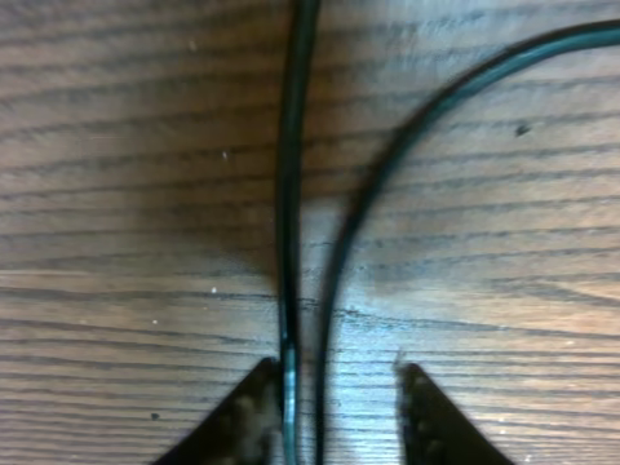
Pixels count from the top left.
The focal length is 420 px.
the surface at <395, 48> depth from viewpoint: 87 mm
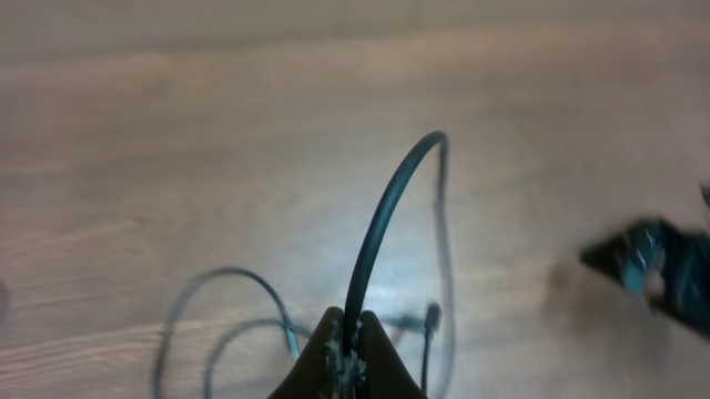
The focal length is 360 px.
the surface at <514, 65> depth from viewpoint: 545 mm
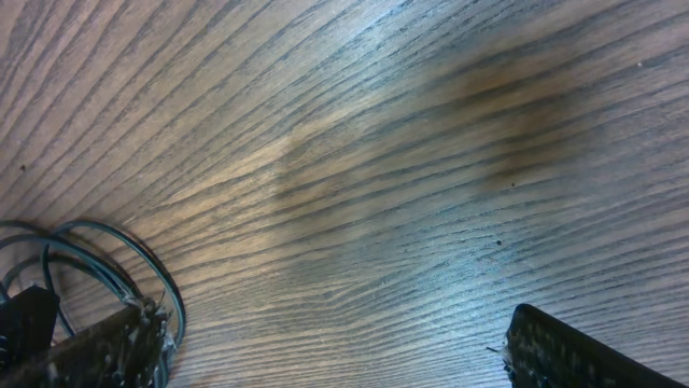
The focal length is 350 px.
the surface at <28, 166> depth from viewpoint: 190 mm
